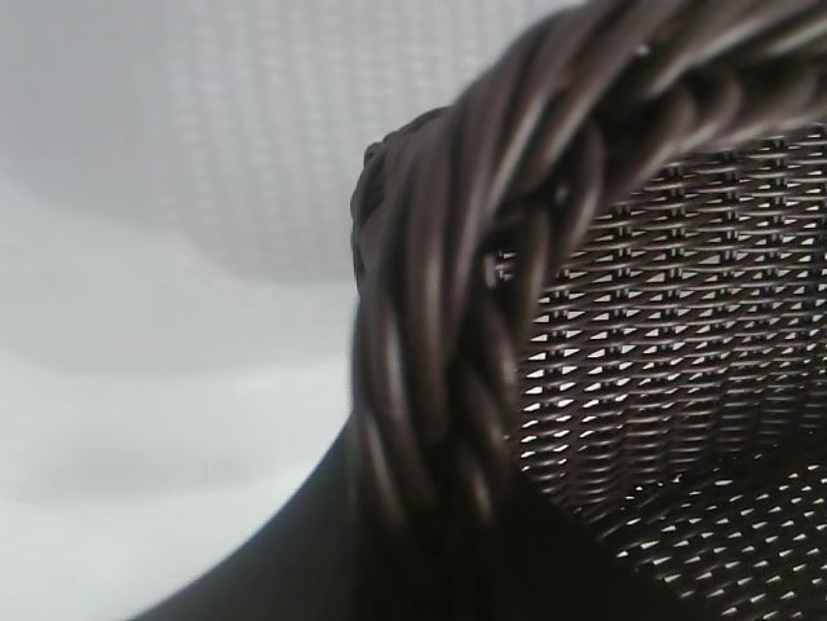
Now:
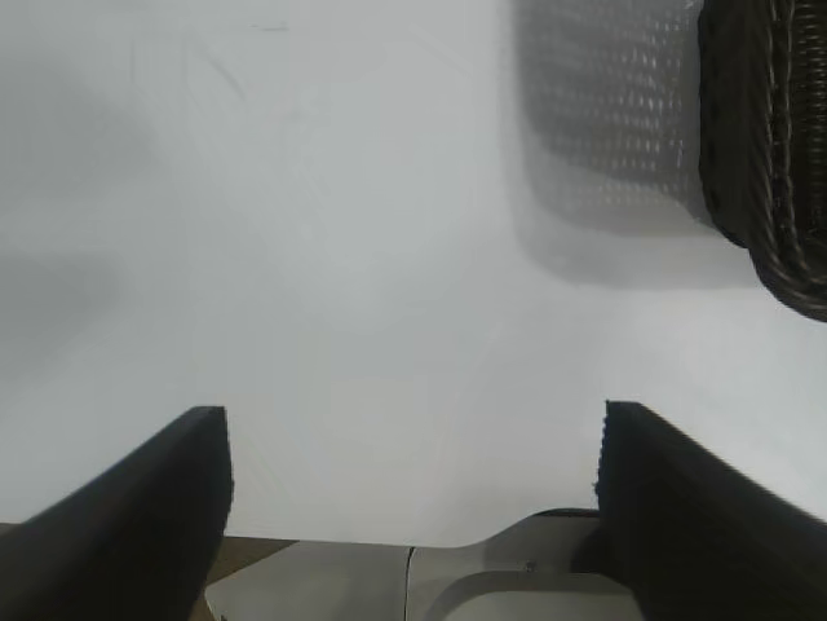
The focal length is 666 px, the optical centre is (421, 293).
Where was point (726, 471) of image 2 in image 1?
on the gripper
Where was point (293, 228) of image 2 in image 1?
out of view
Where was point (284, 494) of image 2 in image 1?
out of view
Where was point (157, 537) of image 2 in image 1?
on the gripper
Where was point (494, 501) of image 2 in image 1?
out of view
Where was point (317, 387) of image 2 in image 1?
out of view
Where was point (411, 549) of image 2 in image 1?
out of view
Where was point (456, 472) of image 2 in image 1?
out of view
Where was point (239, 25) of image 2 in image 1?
out of view
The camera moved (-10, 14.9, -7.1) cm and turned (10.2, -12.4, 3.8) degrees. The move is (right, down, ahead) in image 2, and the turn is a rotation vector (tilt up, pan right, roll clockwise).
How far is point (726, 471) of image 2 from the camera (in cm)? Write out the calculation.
Match in image 1: it moves with the camera, so can't triangulate
Estimated depth ≈ 9.6 cm
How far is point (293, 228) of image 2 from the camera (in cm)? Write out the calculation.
Match in image 1: out of view, so can't triangulate
Estimated depth ≈ 32.9 cm
